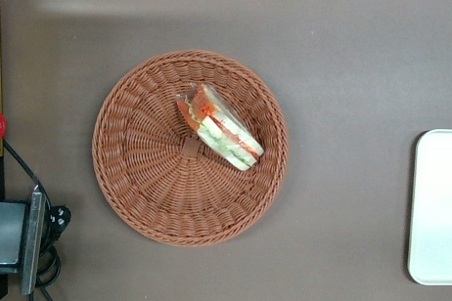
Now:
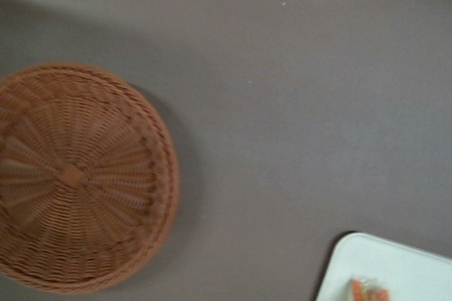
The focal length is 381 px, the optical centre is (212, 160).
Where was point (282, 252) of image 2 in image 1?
[374, 164]
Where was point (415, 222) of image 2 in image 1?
out of view
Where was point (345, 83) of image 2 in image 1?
[388, 12]
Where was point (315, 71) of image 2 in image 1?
[362, 9]
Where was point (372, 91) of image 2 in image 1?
[411, 13]
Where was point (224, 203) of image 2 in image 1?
[317, 137]
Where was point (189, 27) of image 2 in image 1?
[251, 1]
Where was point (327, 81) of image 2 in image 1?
[373, 15]
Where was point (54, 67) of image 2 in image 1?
[159, 59]
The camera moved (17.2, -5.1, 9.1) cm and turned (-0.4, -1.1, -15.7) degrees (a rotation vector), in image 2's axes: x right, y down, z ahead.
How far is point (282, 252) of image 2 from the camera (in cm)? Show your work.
Match in image 1: (374, 164)
Lens distortion: small
Corrected for the turn = (374, 164) rotated by (0.4, 1.1, 15.7) degrees = (376, 206)
Parallax in x = 376 − 282 = 94 px
Pixels from centre = 376 − 212 = 164 px
Depth = (focal length × move right − pixels from centre × move ahead) ÷ parallax = (381 × 17.2 − 164 × 9.1) ÷ 94 = (6553.2 − 1492.4) ÷ 94 = 5060.8 ÷ 94 = 53.8 cm
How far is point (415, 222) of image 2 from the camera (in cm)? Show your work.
Match in image 1: out of view, so can't triangulate
Depth ≈ 52.7 cm
